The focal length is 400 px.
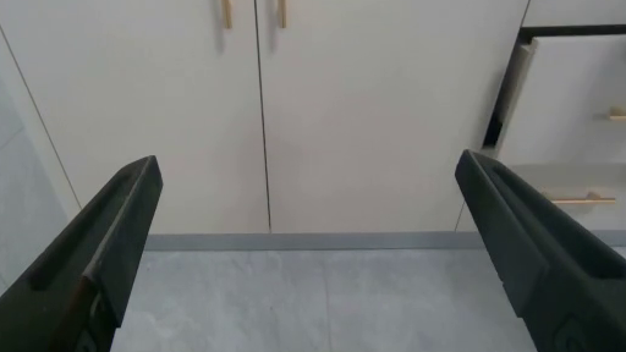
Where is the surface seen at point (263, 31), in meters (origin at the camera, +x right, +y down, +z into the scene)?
(-0.078, -0.228, 0.628)

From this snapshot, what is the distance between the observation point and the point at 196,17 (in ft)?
1.983

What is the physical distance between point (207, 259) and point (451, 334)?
0.578m

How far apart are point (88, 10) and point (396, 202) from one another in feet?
2.195

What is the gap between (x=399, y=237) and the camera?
100.5 centimetres

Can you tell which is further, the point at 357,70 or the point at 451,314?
the point at 451,314

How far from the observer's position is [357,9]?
0.619 m

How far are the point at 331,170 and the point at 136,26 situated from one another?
0.434 meters

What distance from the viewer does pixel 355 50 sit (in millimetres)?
659

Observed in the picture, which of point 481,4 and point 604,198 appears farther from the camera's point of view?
point 604,198

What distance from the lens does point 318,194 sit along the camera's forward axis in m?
0.846

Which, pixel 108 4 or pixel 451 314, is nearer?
pixel 108 4

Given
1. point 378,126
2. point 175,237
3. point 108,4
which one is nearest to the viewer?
point 108,4

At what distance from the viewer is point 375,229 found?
0.918 meters

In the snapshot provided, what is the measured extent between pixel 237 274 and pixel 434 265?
0.474 meters

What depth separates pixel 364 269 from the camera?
38.17 inches

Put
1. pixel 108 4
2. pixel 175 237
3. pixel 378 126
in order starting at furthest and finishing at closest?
pixel 175 237, pixel 378 126, pixel 108 4

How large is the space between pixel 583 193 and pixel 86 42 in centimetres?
101.4

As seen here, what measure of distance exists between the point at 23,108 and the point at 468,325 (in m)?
0.972

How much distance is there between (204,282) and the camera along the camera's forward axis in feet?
3.007

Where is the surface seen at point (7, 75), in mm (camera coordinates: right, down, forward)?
(-509, -169, 626)

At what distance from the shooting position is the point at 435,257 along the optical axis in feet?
3.283

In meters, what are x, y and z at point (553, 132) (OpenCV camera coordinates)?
(0.454, -0.082, 0.790)
